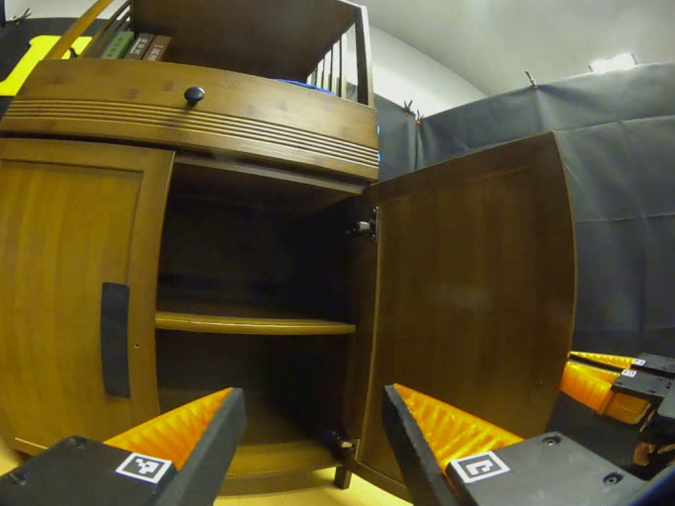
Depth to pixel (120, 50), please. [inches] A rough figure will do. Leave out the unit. 18
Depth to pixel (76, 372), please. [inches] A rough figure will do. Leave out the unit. 10
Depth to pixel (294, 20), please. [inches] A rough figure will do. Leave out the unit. 23
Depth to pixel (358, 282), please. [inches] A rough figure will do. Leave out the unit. 18
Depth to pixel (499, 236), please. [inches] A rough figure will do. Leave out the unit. 11
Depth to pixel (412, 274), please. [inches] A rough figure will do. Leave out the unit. 15
